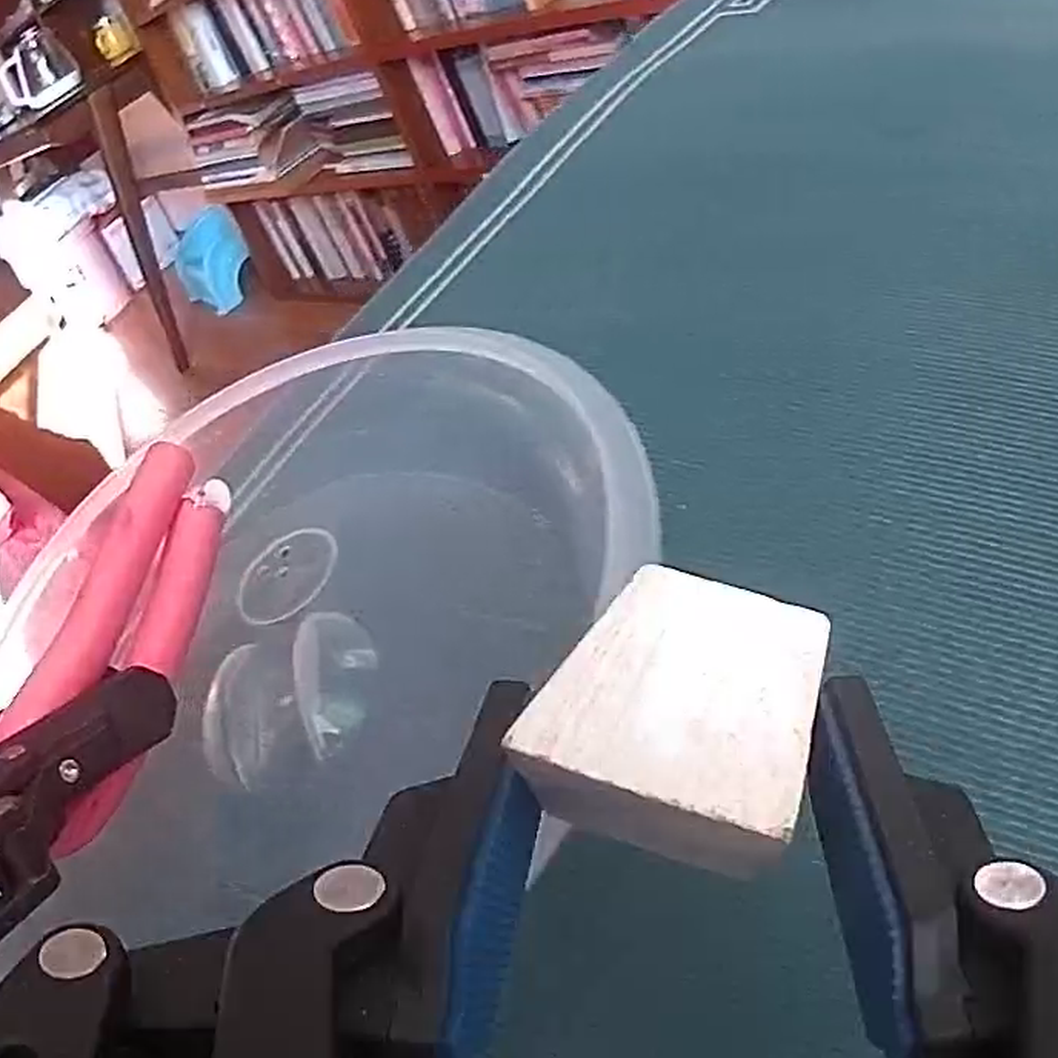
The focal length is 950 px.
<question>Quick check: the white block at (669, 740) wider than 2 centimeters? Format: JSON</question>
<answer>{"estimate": true}</answer>
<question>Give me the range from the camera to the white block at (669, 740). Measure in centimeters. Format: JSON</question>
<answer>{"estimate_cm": 10.0}</answer>
